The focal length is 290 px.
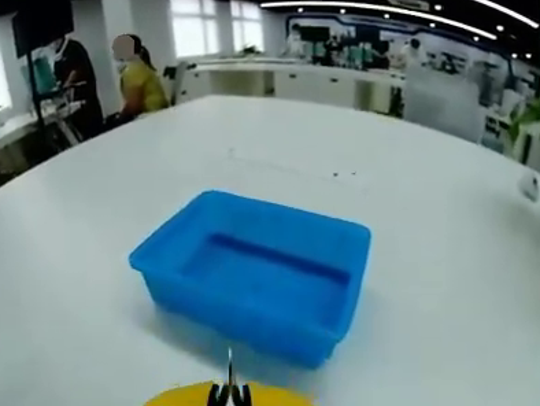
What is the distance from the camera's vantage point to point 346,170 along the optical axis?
1.563ft

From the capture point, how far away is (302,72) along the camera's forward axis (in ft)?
8.023

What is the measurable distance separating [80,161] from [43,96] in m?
1.239

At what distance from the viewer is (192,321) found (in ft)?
0.703

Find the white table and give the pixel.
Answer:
(59, 302)

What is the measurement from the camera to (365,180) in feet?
1.466

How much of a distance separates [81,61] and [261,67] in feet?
5.658

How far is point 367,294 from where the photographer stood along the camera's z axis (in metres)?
0.245

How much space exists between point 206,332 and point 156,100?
1960 mm

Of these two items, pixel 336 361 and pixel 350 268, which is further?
pixel 350 268

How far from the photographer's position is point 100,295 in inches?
9.04

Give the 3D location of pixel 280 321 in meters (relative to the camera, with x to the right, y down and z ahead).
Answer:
(0.007, 0.070, 0.163)

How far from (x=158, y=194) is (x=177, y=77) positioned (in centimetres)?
188.5

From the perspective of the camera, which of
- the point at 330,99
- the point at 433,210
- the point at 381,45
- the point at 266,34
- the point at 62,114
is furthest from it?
the point at 266,34

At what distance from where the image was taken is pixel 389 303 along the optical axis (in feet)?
0.773

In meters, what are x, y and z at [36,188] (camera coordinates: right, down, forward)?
(-0.463, -0.046, 0.444)

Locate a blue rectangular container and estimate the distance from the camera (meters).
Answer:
(258, 269), 0.266 meters

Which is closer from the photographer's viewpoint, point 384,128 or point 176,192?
point 176,192

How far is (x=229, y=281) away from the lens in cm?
25.2
